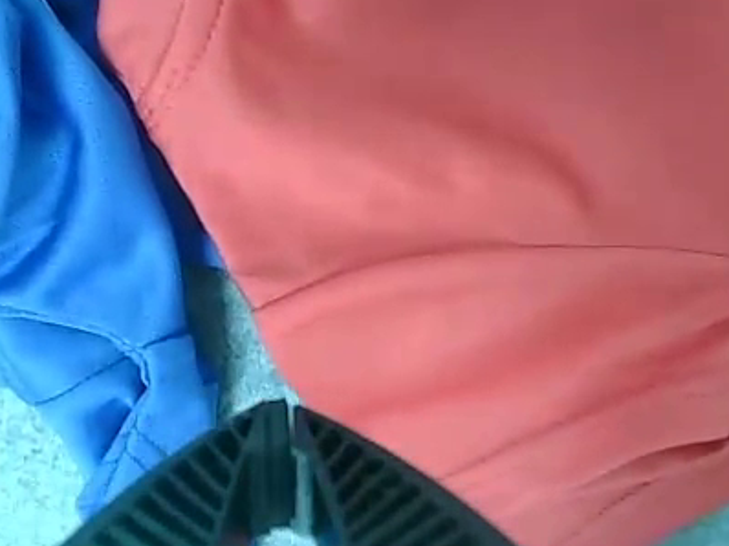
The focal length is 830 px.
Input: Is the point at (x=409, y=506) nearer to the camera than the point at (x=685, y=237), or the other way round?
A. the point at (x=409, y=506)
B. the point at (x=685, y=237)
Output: A
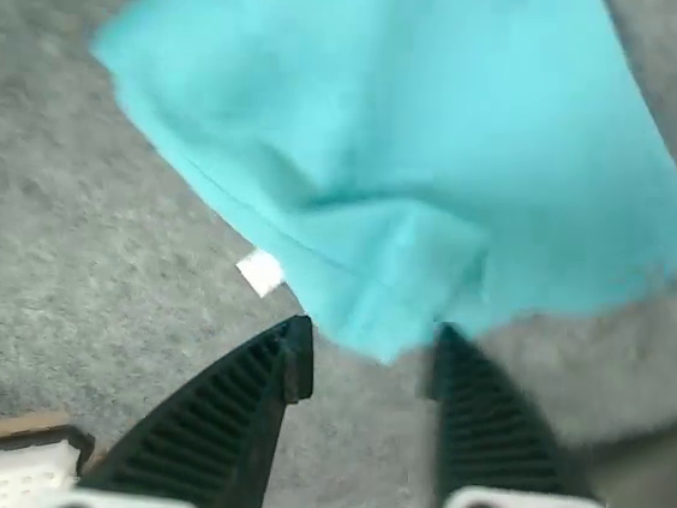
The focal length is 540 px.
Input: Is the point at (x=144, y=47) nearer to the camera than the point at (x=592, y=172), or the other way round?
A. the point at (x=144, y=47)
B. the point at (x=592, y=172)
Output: A
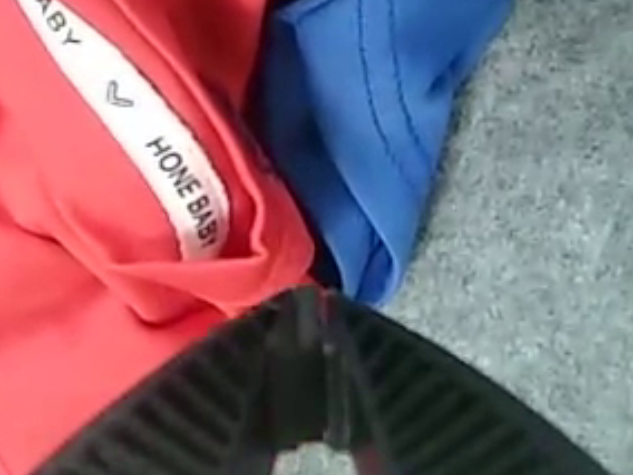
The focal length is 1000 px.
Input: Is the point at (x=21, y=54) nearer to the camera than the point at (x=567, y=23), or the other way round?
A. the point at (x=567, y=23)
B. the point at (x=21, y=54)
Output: B
